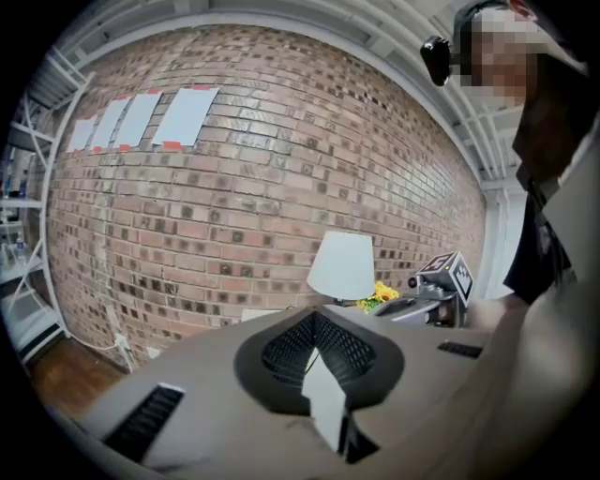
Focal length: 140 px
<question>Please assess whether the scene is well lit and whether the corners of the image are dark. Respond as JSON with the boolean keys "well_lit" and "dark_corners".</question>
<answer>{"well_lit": true, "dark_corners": true}</answer>
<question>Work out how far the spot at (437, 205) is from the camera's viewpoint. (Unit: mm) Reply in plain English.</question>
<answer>Depth: 857 millimetres.</answer>
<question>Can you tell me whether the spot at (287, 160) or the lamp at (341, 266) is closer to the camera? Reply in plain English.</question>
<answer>The lamp at (341, 266) is closest.</answer>
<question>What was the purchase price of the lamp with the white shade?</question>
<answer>Cannot be determined from the photo.</answer>
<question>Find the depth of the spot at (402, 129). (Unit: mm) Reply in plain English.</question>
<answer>I'd estimate 688 millimetres.</answer>
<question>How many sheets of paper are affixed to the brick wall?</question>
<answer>Four sheets.</answer>
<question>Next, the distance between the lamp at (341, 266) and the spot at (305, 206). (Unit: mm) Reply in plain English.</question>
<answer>approx 282 millimetres</answer>
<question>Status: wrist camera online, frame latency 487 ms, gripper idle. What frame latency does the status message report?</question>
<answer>487 ms</answer>
